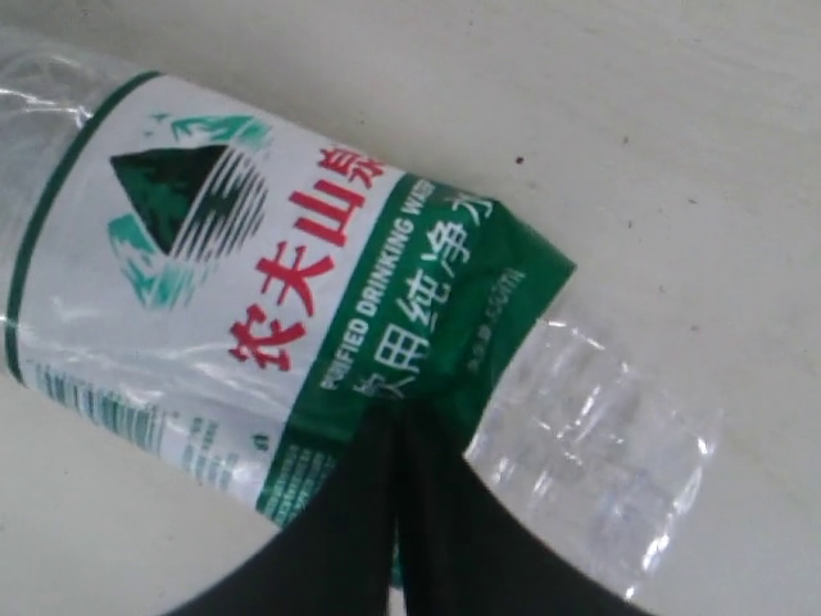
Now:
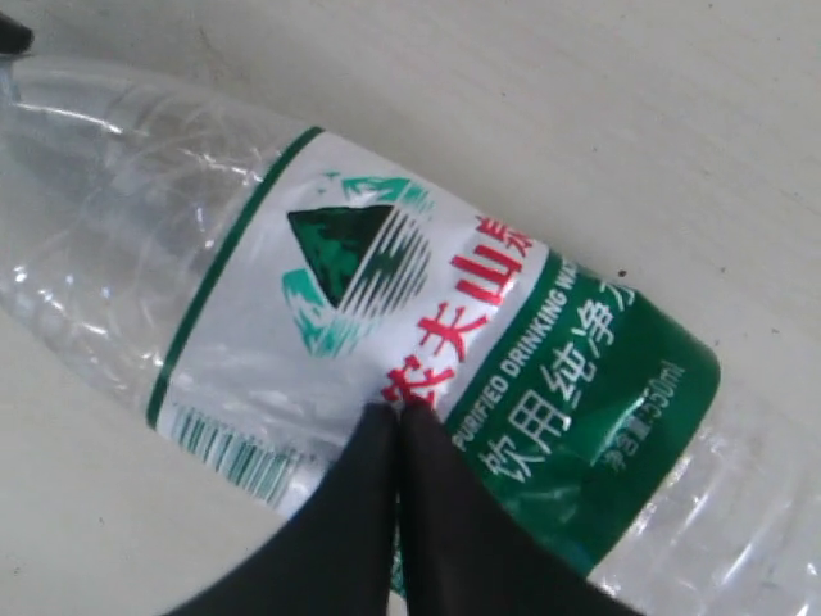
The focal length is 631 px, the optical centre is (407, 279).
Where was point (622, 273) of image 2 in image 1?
[519, 161]
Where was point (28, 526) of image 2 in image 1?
out of view
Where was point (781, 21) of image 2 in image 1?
out of view
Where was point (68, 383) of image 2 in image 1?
out of view
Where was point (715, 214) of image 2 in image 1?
[608, 74]
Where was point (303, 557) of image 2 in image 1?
on the gripper
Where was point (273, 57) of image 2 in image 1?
out of view
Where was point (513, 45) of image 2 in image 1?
out of view
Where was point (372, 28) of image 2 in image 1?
out of view
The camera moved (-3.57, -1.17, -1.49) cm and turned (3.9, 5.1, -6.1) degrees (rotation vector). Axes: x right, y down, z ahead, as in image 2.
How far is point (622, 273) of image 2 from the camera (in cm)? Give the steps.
Match in image 1: (519, 161)
Lens distortion: small
Corrected for the turn = (519, 161) rotated by (-3.9, -5.1, 6.1) degrees = (470, 215)
Disparity in x = 470 - 622 = -152 px
Pixels from centre = 470 - 407 = 63 px
Depth = (focal length · move right - pixels from centre · move ahead) / disparity = (631 · (-3.57) - 63 · (-1.49)) / (-152) = (-2252.67 - (-93.87)) / (-152) = -2158.8 / (-152) = 14.2 cm
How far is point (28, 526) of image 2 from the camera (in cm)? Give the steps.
Match in image 1: out of view, so can't triangulate
Depth by eye ≈ 18.3 cm
